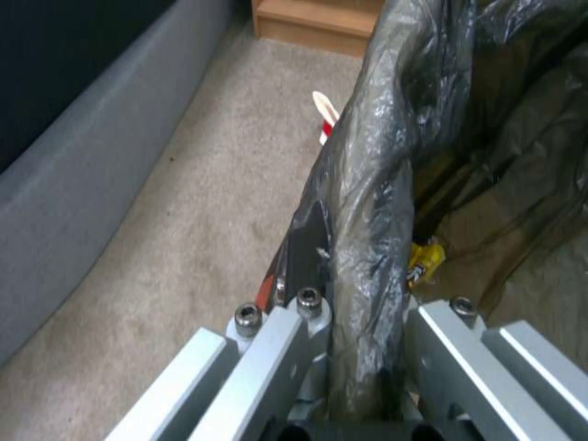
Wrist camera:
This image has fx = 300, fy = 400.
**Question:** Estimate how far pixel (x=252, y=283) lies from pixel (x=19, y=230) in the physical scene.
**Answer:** About 34.8 cm.

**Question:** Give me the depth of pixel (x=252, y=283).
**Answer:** I'd estimate 55.1 cm.

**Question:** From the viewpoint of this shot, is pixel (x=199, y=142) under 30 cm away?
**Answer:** Nope.

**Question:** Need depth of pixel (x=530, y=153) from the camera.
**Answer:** Maybe 21.5 cm.

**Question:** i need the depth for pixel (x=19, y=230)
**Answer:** About 41.8 cm from the camera.

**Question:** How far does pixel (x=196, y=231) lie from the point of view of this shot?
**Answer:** Close to 60.4 cm.

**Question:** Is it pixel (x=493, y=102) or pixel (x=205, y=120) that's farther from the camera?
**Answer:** I'd go with pixel (x=205, y=120).

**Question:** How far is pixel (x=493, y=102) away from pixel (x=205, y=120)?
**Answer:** ~68.2 cm

